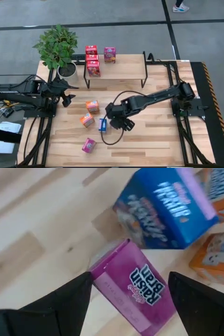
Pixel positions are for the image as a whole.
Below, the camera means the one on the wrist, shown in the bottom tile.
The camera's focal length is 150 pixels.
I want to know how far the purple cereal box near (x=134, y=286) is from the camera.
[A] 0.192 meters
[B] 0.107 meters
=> [B]
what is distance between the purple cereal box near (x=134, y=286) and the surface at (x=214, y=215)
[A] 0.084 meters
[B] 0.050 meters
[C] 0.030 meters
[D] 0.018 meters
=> [A]
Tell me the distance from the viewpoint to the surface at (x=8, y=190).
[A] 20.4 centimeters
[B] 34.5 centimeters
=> [A]
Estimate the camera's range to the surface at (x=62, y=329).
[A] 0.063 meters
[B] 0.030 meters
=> [A]
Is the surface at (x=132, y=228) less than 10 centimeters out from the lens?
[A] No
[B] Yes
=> [A]
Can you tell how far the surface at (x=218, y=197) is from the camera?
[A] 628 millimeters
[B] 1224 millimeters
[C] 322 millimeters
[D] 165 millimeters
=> [D]
